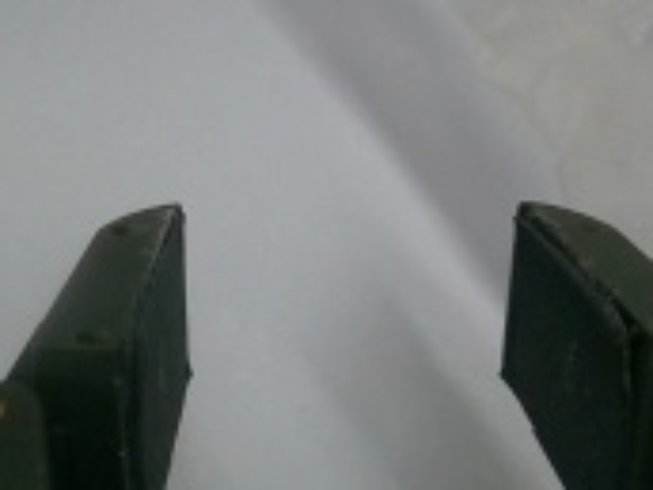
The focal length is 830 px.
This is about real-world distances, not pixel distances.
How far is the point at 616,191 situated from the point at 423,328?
0.044m

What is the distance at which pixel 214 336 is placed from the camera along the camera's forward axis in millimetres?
150

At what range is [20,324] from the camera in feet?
0.514

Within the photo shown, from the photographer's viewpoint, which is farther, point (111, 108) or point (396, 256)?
point (111, 108)

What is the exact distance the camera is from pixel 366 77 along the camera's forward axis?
0.173 metres

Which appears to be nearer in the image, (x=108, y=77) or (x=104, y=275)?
(x=104, y=275)

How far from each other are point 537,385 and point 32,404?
5.9 cm

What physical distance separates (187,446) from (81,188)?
0.203ft

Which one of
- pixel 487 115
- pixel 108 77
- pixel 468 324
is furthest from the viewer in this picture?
pixel 108 77

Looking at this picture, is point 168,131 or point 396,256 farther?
point 168,131

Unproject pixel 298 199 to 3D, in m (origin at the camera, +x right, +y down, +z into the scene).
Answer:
(-0.006, -0.009, 0.161)

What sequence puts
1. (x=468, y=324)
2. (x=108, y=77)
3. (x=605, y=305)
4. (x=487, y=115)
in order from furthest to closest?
(x=108, y=77) → (x=487, y=115) → (x=468, y=324) → (x=605, y=305)

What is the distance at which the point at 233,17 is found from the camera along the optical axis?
0.616 feet

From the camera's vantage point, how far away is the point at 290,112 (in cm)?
17.2

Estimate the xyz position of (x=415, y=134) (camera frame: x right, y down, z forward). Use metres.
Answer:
(0.018, -0.022, 0.165)

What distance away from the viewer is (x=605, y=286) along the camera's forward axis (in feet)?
0.277

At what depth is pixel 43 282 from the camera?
0.528ft

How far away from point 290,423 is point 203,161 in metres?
0.059

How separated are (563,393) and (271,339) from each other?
6.7cm

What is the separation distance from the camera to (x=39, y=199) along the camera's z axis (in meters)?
0.171

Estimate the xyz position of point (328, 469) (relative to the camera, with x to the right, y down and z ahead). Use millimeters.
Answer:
(0, 37, 135)

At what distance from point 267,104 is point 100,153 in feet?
0.122

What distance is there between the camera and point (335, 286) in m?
0.151
